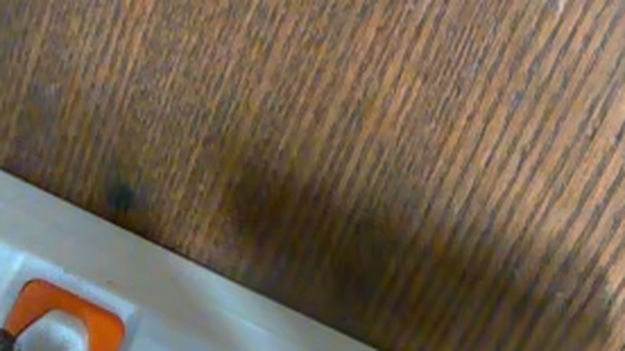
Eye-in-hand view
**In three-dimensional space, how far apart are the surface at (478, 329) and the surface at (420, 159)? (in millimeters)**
30

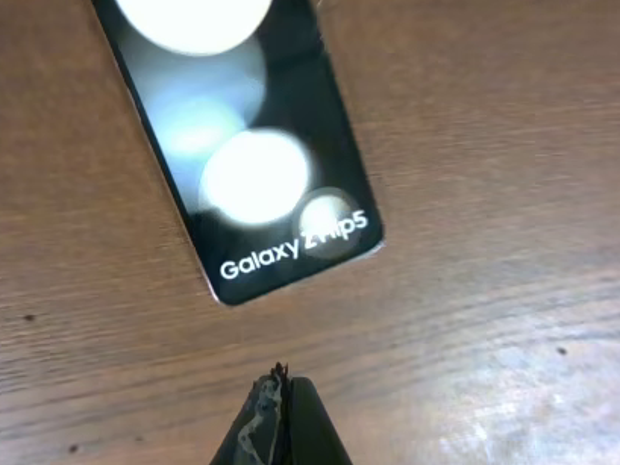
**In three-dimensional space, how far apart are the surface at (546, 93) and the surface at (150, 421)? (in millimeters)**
218

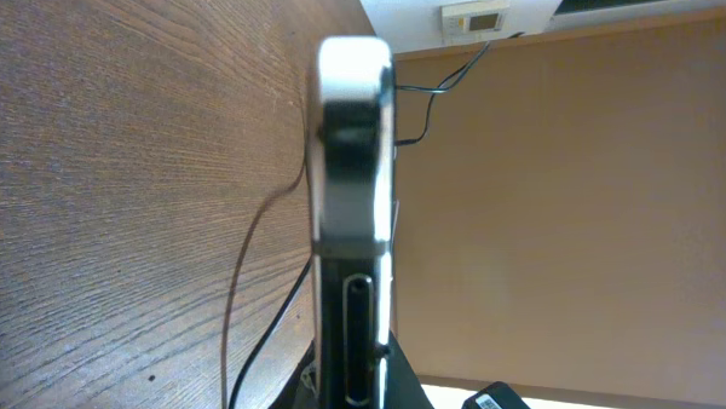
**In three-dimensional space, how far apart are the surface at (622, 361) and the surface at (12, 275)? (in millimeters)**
986

